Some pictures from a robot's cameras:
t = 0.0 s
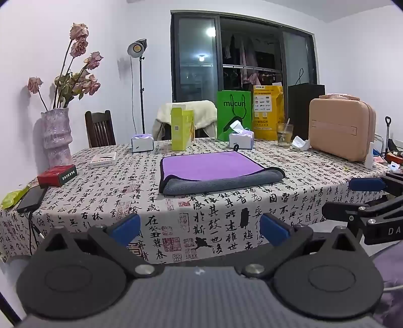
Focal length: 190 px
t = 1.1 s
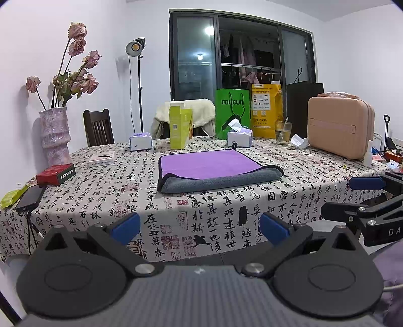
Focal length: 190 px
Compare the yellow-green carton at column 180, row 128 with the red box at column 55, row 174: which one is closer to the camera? the red box
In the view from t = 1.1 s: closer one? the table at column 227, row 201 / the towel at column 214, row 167 the table
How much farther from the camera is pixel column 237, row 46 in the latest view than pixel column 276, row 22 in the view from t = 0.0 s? 106.1cm
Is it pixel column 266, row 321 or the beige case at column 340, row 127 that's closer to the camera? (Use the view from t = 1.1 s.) pixel column 266, row 321
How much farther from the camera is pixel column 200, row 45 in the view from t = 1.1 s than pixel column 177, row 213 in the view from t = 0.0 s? 180.5cm
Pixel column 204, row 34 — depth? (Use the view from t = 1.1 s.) approximately 208.5cm
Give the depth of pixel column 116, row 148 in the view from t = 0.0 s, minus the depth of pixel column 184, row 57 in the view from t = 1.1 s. -124.5cm
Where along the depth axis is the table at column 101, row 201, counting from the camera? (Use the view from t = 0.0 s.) approximately 36.0cm
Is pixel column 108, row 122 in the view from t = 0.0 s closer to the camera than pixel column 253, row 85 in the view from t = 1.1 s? no
